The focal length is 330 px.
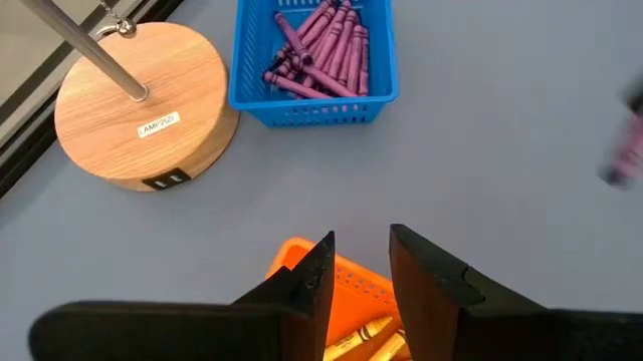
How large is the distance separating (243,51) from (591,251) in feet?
0.943

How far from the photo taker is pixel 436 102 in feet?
0.884

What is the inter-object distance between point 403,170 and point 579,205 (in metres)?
0.130

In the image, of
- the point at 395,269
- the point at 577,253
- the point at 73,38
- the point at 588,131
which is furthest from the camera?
the point at 588,131

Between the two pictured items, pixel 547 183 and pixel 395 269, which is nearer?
pixel 395 269

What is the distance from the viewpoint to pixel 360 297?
0.224 meters

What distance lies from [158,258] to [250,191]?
0.282 ft

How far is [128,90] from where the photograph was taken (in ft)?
0.789

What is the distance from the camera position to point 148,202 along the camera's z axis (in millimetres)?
261

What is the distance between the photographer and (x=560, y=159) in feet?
0.812

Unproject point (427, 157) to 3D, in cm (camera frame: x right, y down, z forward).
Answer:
(8.1, -2.0, 25.6)

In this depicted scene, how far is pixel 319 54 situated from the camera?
0.270 meters

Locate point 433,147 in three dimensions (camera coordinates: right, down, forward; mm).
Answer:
(87, -28, 258)

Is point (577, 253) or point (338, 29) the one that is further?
point (338, 29)

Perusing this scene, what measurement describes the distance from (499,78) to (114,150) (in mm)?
313

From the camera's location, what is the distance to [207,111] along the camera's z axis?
0.805ft

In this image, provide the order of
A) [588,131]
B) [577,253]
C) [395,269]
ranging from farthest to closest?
[588,131] → [577,253] → [395,269]

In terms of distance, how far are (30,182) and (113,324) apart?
32.6cm

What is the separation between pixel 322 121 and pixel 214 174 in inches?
3.82

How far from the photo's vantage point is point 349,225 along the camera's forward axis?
0.802 feet

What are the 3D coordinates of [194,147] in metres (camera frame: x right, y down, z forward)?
(-0.095, -0.026, 0.238)

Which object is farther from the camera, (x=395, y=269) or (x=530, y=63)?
(x=530, y=63)

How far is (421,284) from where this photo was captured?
76 millimetres
